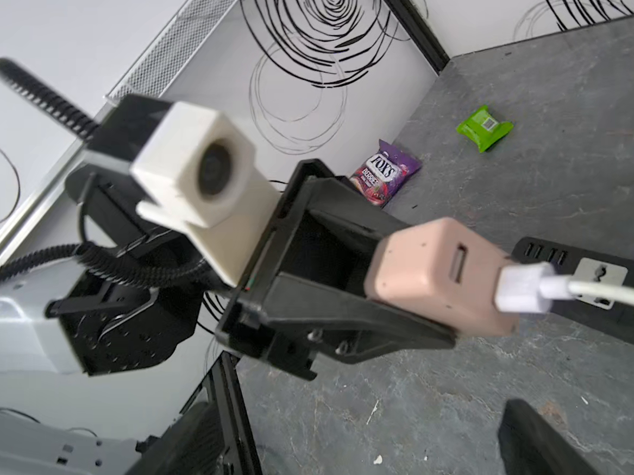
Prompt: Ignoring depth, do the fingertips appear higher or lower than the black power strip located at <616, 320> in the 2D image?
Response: Lower.

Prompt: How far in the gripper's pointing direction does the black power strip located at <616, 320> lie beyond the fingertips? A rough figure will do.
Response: Roughly 14 centimetres.

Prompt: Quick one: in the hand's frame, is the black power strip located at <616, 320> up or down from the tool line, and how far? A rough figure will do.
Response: 9 centimetres down.

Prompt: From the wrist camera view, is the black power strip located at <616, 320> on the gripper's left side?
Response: No.

